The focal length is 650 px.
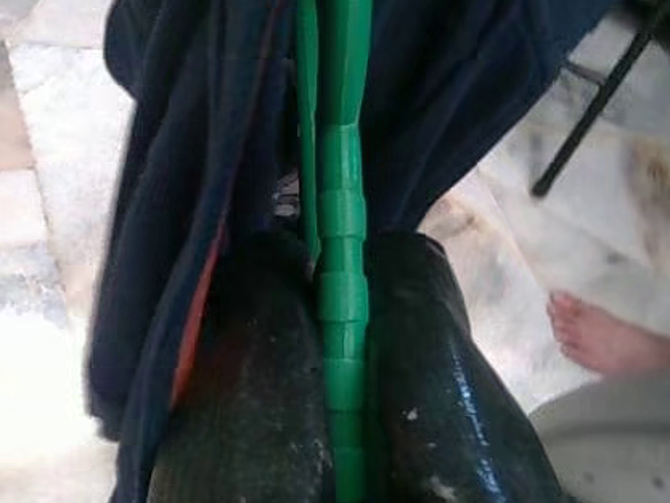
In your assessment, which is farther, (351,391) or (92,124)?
(92,124)

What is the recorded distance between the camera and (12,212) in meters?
0.787

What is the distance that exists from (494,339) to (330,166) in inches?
34.38

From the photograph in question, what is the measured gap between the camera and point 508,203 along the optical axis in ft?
3.348

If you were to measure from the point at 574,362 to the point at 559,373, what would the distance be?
0.104 ft

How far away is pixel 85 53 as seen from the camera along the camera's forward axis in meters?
0.927

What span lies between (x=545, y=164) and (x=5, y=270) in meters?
0.828

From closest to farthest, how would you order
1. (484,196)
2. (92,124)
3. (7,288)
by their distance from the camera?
1. (7,288)
2. (92,124)
3. (484,196)

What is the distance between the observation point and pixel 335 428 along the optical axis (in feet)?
0.207

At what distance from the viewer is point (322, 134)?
0.249 feet

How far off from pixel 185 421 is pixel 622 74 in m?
0.990

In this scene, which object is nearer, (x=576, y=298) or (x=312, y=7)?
(x=312, y=7)

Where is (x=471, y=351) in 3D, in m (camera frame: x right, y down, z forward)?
(0.014, 0.010, 0.068)

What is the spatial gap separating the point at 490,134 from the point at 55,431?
700 mm

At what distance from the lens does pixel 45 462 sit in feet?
2.219

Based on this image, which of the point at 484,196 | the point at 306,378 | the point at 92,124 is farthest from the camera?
the point at 484,196

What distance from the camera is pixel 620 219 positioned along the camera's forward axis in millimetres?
1068

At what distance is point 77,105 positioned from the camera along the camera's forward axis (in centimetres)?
88.4

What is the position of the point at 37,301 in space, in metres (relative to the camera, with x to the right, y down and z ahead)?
(-0.361, 0.061, 0.748)

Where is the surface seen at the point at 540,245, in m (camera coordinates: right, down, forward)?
(0.307, -0.009, 1.002)

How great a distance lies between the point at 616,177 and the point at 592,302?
24.7 centimetres

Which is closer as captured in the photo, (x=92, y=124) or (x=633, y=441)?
(x=633, y=441)

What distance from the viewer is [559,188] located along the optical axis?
1.062 metres
